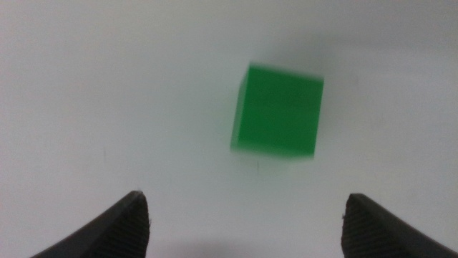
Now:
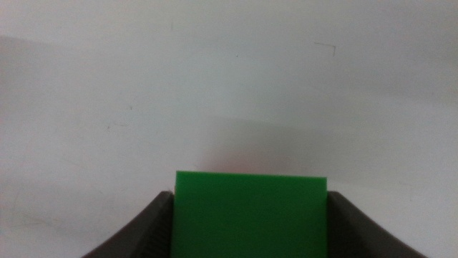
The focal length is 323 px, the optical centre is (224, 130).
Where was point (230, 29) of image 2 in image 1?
[159, 150]
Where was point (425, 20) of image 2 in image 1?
[333, 126]
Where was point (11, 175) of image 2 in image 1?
out of view
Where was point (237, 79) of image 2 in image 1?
[169, 201]
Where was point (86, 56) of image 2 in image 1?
[14, 193]
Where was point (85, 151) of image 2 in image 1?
out of view
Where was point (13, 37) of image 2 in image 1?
out of view
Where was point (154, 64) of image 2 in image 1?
[85, 195]
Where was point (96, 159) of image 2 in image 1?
out of view
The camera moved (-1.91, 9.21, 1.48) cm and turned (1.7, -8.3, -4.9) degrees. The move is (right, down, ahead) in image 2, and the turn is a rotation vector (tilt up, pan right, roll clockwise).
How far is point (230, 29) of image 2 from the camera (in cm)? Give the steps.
Same point in image 1: (159, 150)
Lens distortion: small
Corrected for the turn = (159, 150) rotated by (-1.7, 8.3, 4.9) degrees = (205, 156)
Parallax in y = 156 - 29 = 127 px
Pixels from centre = 156 - 130 = 26 px
Depth = (focal length × move down - pixels from centre × move ahead) / parallax = (323 × 9.21 - 26 × 1.48) / 127 = (2974.83 - 38.48) / 127 = 2936.35 / 127 = 23.1 cm
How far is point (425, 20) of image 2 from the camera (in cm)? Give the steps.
Same point in image 1: (333, 126)
Lens distortion: small
Corrected for the turn = (333, 126) rotated by (-1.7, 8.3, 4.9) degrees = (388, 148)
Parallax in y = 148 - 20 = 128 px
Pixels from centre = 148 - 130 = 18 px
Depth = (focal length × move down - pixels from centre × move ahead) / parallax = (323 × 9.21 - 18 × 1.48) / 128 = (2974.83 - 26.64) / 128 = 2948.19 / 128 = 23.0 cm
